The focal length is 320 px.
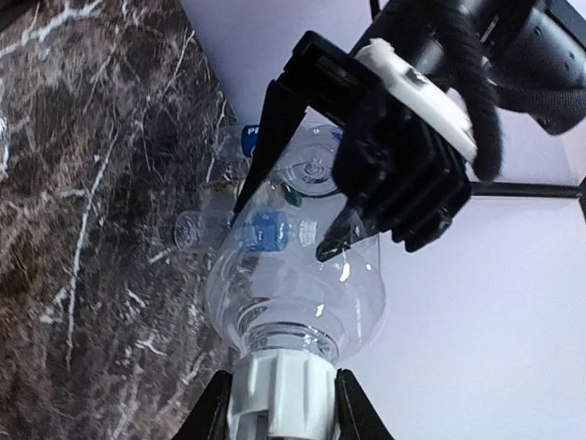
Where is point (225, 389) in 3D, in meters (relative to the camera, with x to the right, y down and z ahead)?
(-0.018, 0.047, 0.079)

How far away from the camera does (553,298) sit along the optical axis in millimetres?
602

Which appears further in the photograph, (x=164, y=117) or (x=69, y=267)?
(x=164, y=117)

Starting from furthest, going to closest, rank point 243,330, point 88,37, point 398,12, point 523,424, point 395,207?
point 523,424 → point 88,37 → point 398,12 → point 243,330 → point 395,207

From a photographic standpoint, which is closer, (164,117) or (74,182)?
(74,182)

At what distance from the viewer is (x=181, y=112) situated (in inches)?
18.07

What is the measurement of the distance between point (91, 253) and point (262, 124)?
0.888 feet

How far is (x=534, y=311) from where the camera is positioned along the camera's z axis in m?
0.605

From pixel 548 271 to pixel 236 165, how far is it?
81.4cm

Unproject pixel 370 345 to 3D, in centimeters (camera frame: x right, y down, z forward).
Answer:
(17.6, 28.1, 67.0)

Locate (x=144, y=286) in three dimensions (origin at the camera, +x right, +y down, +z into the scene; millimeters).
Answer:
(-195, 88, 387)

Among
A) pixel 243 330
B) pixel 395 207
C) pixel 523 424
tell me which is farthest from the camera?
pixel 523 424

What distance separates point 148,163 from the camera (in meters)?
0.394

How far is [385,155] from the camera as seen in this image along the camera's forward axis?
0.070m

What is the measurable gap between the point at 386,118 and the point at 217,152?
542 mm

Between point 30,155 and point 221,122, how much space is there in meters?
0.404

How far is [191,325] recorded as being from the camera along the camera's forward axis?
0.495 metres

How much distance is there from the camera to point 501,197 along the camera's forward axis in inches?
30.44

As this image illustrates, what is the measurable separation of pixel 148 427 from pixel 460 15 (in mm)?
548

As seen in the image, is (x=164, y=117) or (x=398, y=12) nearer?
(x=398, y=12)

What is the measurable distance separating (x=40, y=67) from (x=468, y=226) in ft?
2.953

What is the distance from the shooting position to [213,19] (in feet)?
1.620

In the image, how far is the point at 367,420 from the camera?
6.5 cm
